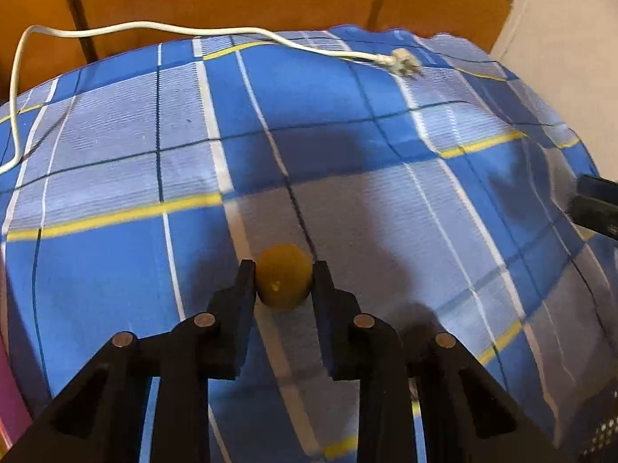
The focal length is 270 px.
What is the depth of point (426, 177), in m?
0.190
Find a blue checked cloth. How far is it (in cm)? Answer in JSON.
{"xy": [169, 160], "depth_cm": 17.2}
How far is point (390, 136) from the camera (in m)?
0.209
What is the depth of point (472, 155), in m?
0.211
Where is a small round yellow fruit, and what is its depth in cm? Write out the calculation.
Position in the image: (283, 268)
Opposite edges: (255, 277), (311, 277)
Span in pixels = 311 - 255 = 56 px
True span ~ 2.3 cm
Distance = focal length * true span / span in pixels = 270 * 2.3 / 56 = 11.1 cm
